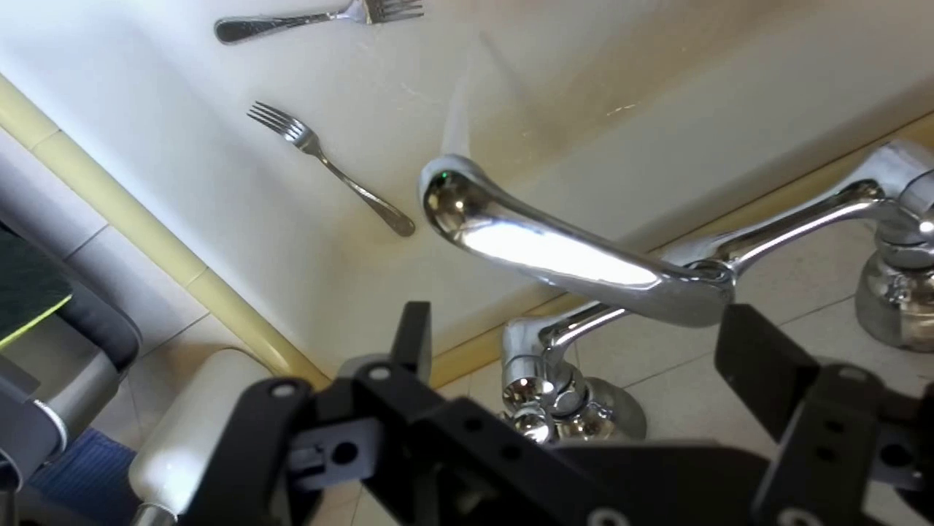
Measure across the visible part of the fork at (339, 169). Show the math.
Actual size ≈ 21.4 cm
Edge pixels: (254, 102), (415, 229)
Apparent size = √((415 - 254)² + (229 - 102)²) = 205 px
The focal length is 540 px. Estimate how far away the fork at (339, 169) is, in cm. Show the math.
Depth = focal length × actual size / apparent size = 540 × 21.4 / 205 = 56.4 cm
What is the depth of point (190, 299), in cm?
48.6
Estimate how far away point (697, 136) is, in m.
0.47
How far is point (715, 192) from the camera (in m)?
0.42
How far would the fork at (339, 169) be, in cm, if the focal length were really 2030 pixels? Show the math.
Depth = focal length × actual size / apparent size = 2030 × 21.4 / 205 = 211.9 cm
